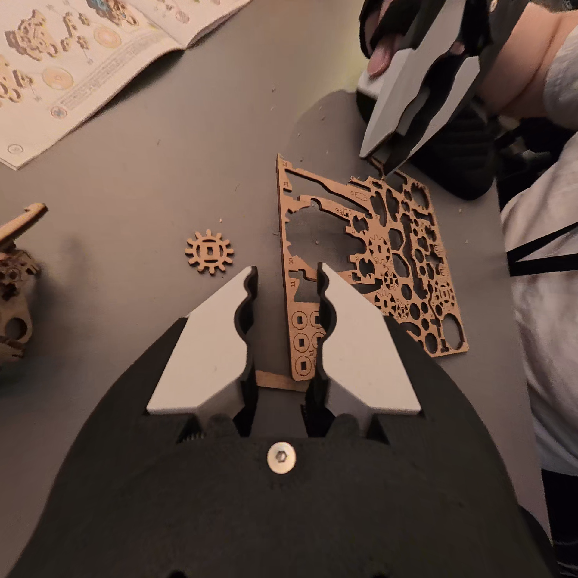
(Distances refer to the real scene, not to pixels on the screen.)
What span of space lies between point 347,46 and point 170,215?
28.5 cm

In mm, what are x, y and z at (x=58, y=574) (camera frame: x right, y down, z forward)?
(-35, 44, 37)

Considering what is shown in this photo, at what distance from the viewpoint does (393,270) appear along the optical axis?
0.196 meters

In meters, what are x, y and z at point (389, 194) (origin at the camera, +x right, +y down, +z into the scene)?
(0.092, -0.085, 0.220)

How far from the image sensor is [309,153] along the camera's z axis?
0.209 meters

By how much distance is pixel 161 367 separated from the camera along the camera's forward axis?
0.074m

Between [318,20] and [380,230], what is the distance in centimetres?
25.2

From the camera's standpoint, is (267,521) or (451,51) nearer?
(267,521)

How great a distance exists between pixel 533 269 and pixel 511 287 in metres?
0.025

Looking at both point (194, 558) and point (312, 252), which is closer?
point (194, 558)

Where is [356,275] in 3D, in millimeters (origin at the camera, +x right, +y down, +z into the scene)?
(50, -10, 179)

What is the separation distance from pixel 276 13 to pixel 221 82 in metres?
0.122

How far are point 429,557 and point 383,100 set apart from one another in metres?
0.224

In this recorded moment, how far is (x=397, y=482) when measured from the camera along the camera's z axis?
4.7 cm

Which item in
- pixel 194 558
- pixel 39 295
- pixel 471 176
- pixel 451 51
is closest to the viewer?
pixel 194 558

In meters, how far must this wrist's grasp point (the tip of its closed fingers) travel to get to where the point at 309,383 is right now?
0.077

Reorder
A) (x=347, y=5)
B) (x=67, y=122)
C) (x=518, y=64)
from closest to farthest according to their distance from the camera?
(x=67, y=122)
(x=347, y=5)
(x=518, y=64)

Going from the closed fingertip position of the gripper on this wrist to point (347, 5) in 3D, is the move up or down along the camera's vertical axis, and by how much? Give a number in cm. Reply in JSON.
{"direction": "up", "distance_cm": 32.1}

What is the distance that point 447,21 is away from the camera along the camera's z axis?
15.3 cm

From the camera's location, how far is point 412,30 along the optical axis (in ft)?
0.505

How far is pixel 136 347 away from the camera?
13.1cm

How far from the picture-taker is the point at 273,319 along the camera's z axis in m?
0.162

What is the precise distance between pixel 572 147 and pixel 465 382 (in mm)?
306

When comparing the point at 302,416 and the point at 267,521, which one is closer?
the point at 267,521

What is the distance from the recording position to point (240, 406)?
0.077m

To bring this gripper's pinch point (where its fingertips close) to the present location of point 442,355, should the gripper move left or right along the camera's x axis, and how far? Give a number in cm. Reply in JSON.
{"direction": "right", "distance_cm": 12.8}

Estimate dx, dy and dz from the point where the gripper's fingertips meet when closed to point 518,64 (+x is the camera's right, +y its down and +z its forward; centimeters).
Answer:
(29.3, -27.2, 15.6)
